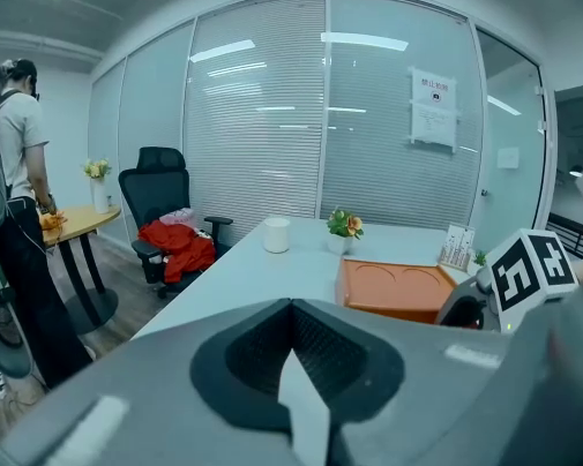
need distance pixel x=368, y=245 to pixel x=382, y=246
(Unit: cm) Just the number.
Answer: 5.3
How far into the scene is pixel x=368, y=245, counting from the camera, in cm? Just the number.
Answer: 62.3
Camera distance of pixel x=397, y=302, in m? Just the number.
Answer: 0.257
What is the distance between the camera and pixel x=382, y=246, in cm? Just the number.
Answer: 61.3
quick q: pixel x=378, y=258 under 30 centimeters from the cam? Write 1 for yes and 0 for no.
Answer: 0
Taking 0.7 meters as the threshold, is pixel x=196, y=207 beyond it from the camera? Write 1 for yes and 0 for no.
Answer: 1
